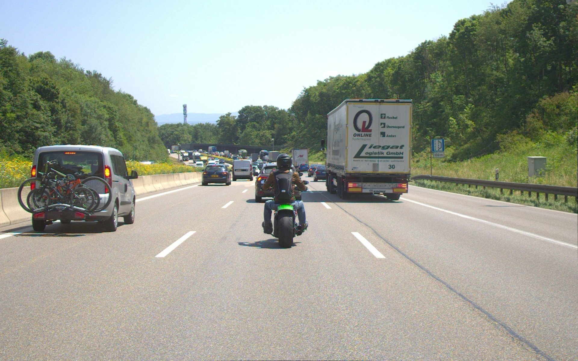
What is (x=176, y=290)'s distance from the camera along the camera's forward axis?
12.1m

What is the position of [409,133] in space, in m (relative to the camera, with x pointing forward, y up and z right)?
(39.34, 1.66, 4.68)

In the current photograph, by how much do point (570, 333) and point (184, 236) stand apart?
12.2 m

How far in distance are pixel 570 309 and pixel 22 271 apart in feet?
24.0

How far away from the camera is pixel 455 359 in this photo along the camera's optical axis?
26.6 ft

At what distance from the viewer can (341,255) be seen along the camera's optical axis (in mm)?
16779

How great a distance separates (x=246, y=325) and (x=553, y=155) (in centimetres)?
4820

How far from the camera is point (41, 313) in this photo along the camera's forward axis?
33.6 feet

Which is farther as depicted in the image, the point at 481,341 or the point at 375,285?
the point at 375,285

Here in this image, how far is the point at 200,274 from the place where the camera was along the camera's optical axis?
1376 cm

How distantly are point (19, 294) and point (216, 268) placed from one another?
3.50 meters

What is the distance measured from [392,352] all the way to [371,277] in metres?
5.49

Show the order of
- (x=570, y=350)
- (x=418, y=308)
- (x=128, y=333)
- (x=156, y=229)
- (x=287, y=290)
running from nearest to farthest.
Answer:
1. (x=570, y=350)
2. (x=128, y=333)
3. (x=418, y=308)
4. (x=287, y=290)
5. (x=156, y=229)

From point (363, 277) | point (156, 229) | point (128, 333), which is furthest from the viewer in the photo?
point (156, 229)

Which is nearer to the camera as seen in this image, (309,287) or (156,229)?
(309,287)

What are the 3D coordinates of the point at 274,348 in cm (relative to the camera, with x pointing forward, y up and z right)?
(839, -139, -10)

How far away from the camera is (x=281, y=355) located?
805 cm

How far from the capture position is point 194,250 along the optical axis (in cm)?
1733

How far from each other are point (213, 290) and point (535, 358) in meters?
4.81

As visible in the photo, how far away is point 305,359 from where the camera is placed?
7.99 meters

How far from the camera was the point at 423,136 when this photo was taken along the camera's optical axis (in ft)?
128

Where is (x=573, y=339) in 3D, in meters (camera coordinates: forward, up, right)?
(8.92, -1.40, 2.48)

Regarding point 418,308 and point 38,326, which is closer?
point 38,326
